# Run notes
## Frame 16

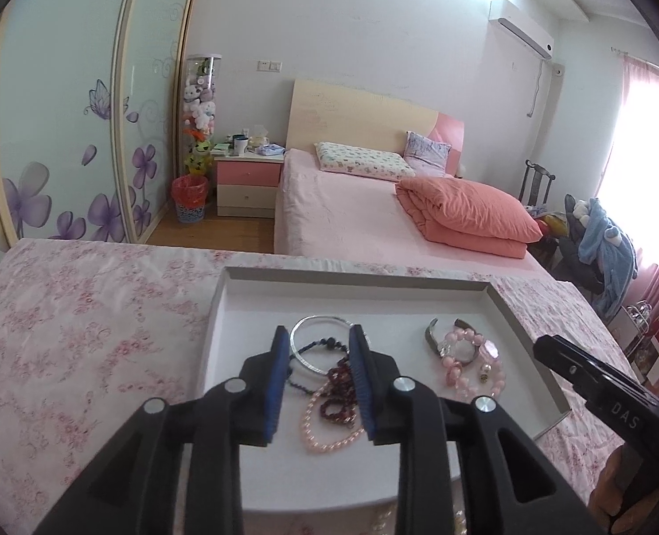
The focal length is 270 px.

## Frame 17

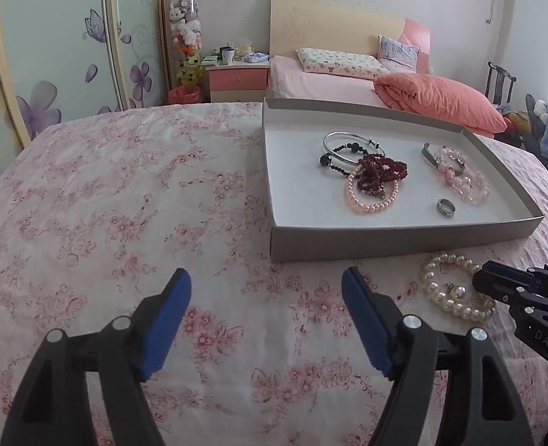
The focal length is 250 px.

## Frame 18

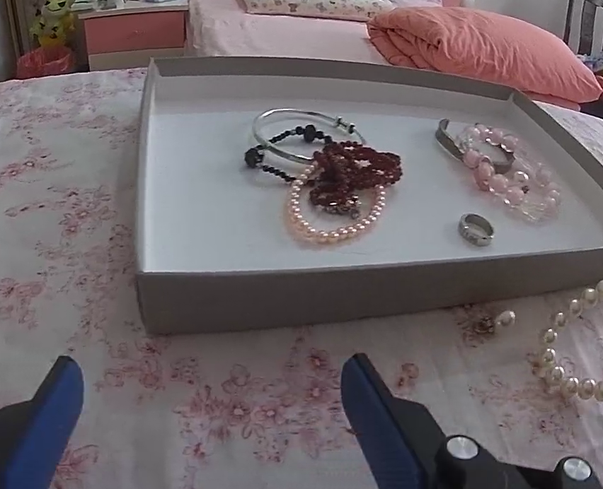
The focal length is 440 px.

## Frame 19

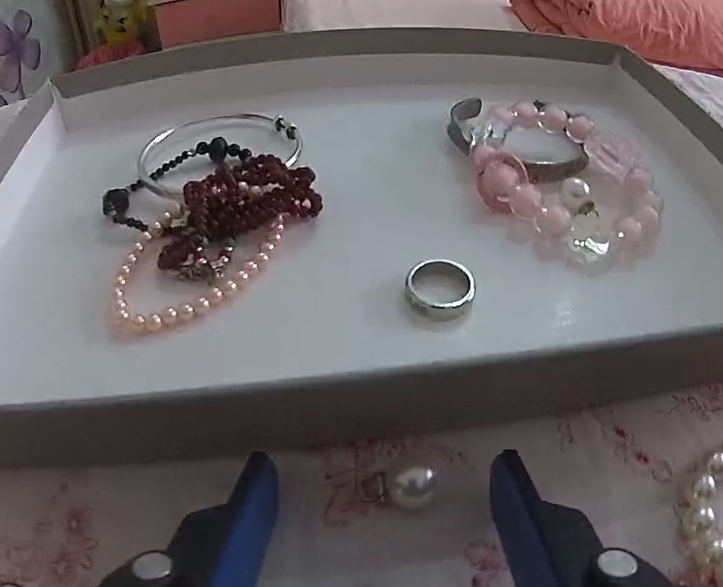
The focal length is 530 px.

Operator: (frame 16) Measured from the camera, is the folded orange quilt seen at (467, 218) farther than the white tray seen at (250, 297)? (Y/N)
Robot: Y
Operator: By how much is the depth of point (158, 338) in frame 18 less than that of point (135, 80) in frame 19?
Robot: 9 centimeters
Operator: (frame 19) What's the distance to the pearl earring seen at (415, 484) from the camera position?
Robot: About 12 centimeters
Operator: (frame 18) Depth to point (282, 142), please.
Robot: About 27 centimeters
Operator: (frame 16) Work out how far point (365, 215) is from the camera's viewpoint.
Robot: About 123 centimeters
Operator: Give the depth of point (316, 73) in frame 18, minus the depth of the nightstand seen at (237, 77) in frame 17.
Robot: -130 centimeters
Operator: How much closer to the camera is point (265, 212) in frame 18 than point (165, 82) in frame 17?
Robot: 156 centimeters
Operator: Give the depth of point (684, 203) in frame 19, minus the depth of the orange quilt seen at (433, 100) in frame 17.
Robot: -70 centimeters
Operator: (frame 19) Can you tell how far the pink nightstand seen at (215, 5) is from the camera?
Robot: About 156 centimeters
